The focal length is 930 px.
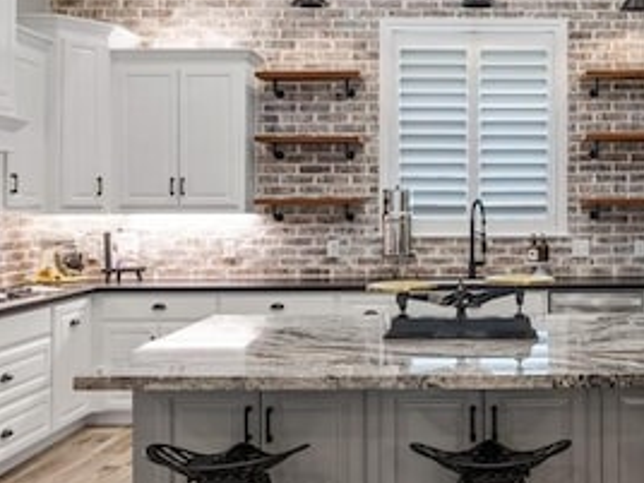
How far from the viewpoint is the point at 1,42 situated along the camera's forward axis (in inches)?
208

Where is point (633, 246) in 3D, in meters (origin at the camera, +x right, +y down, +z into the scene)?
(2.16, 0.04, 6.20)

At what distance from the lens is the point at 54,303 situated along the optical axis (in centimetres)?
566

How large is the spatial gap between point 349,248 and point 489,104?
1.40 meters

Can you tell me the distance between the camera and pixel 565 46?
6200 millimetres

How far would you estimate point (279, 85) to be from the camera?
21.4 feet

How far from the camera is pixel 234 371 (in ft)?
9.29

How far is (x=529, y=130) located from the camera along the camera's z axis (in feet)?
20.6

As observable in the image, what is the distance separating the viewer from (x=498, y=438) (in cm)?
307

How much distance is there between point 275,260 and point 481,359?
383 centimetres

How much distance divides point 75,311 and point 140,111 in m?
1.40

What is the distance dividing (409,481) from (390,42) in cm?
394

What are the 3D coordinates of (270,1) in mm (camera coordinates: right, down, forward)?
(-344, -1679, 6549)

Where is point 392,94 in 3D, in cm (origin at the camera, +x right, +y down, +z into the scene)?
(50, -102, 642)

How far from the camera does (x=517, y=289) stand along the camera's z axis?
333cm

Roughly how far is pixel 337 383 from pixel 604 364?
81cm

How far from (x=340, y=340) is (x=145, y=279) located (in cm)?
360

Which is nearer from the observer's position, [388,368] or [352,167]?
[388,368]

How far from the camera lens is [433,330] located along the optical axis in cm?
333

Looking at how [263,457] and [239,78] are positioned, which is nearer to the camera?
[263,457]
